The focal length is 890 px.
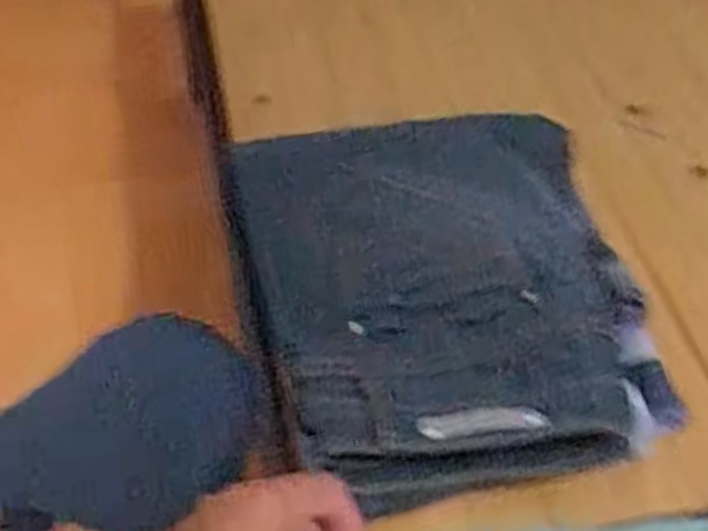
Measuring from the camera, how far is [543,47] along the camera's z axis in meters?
1.178

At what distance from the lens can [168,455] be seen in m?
0.538

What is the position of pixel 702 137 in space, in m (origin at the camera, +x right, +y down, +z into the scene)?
(0.324, -0.120, 0.842)

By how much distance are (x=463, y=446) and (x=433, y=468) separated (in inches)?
0.94

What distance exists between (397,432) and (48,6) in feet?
2.572

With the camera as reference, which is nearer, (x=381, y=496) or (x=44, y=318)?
(x=381, y=496)

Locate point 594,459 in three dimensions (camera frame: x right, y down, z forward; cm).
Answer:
(14.4, 11.6, 53.7)

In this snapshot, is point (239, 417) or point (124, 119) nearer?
point (239, 417)

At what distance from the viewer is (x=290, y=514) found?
0.454 meters

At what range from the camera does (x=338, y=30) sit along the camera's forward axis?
1071mm

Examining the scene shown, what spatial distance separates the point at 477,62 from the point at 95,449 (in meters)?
0.829

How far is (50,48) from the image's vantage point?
1.075m

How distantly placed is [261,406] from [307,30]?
2.054 ft

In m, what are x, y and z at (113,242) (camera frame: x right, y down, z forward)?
(-0.330, -0.032, 1.203)

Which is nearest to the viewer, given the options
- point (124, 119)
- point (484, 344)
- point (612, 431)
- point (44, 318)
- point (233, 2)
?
point (612, 431)

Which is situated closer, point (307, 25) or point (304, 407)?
point (304, 407)

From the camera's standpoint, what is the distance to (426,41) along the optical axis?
44.98 inches

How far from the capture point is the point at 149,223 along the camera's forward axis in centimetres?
116.4

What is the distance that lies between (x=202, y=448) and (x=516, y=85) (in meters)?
0.824

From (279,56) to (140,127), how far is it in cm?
20.5

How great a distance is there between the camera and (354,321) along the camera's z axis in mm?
575

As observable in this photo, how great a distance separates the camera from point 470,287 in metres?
0.594

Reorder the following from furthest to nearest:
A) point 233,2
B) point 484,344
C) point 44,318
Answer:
point 44,318 → point 233,2 → point 484,344
